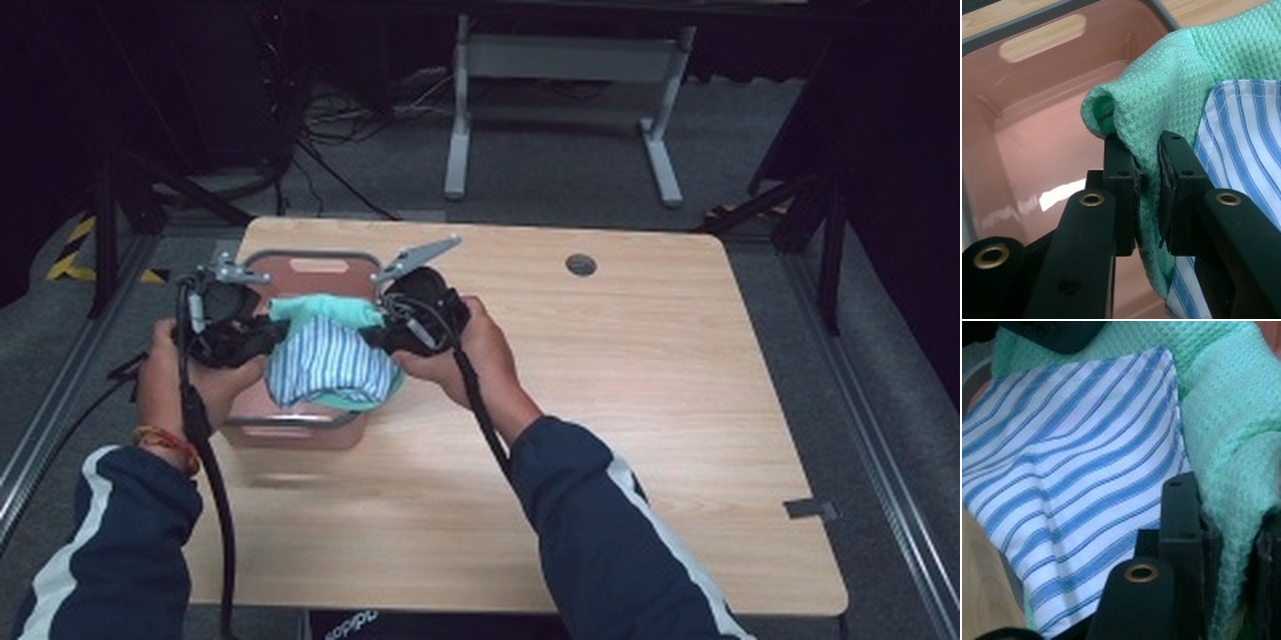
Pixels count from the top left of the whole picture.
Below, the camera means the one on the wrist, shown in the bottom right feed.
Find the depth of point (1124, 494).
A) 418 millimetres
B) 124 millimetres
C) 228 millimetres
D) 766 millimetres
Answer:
B
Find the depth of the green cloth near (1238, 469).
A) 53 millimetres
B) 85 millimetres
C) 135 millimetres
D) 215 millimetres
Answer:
B
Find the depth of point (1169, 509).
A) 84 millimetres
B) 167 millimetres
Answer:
A
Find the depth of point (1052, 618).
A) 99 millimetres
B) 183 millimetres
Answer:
A
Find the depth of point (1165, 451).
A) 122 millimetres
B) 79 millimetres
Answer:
A
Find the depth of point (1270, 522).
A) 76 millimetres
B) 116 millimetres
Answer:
A
